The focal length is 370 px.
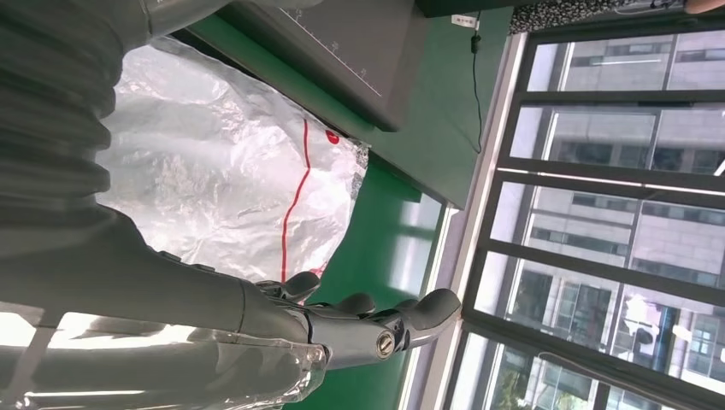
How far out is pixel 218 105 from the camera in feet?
1.00

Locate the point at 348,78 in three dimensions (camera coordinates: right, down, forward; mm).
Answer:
(-13, -132, 368)

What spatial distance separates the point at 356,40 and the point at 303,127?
0.332ft

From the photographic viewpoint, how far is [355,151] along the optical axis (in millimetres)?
448

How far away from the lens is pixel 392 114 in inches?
17.26

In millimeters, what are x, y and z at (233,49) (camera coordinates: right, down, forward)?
(-105, -132, 301)

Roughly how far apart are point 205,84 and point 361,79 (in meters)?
0.16

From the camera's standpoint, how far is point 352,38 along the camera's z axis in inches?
14.08

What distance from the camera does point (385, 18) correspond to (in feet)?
1.28

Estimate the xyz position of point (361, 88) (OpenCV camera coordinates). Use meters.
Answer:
(0.000, -0.127, 0.384)

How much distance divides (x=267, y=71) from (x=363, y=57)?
4.05 inches

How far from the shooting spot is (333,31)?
336 millimetres

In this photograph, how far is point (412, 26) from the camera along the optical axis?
1.419 ft

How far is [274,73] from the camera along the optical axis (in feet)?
1.11

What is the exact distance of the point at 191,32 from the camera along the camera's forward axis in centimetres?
27.5
